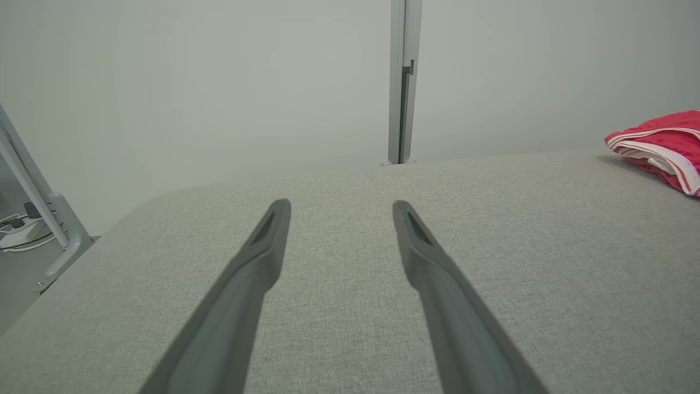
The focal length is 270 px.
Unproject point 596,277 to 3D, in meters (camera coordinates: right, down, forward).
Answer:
(0.217, 0.078, 0.224)

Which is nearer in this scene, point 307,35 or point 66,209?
point 307,35

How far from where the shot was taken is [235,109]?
2.236 ft

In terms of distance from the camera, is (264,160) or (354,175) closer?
(354,175)

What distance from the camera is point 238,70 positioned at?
637mm

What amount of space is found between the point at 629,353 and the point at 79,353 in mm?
416

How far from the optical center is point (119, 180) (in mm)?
771

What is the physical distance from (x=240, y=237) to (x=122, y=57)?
62.9cm

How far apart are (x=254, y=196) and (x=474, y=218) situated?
30.5cm

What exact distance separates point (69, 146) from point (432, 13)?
1.02 m

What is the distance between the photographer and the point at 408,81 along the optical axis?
67.3cm

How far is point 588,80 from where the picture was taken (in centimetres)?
67.8

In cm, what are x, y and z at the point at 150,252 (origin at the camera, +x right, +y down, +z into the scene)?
(-23.2, 7.5, 30.5)

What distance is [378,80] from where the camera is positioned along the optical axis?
2.168 feet

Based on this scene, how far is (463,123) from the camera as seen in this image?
730 mm

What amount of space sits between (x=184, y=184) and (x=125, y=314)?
0.64m

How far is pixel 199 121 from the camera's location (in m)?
0.69

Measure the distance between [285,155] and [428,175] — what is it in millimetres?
459

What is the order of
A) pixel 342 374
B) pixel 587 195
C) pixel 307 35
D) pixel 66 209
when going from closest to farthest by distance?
pixel 342 374, pixel 587 195, pixel 307 35, pixel 66 209

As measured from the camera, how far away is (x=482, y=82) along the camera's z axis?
675 mm

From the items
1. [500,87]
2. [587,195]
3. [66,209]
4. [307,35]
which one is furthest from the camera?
[66,209]

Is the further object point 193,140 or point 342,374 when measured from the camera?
point 193,140

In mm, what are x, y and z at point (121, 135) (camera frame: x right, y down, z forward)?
(-616, -144, 701)
